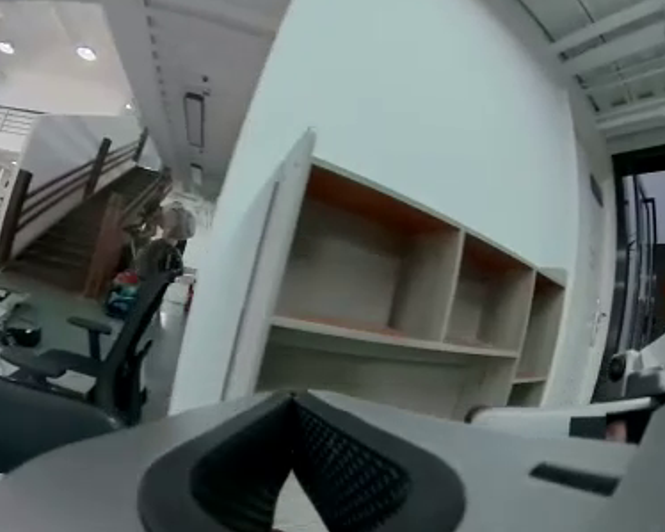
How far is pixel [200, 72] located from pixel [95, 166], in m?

3.230 m.

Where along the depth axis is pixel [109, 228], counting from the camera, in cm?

253.4 cm.

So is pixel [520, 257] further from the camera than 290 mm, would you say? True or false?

True.

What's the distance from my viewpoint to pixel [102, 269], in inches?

98.0 in.

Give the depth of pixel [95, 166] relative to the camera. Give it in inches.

135.8 in.

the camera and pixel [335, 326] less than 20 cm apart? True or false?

False.

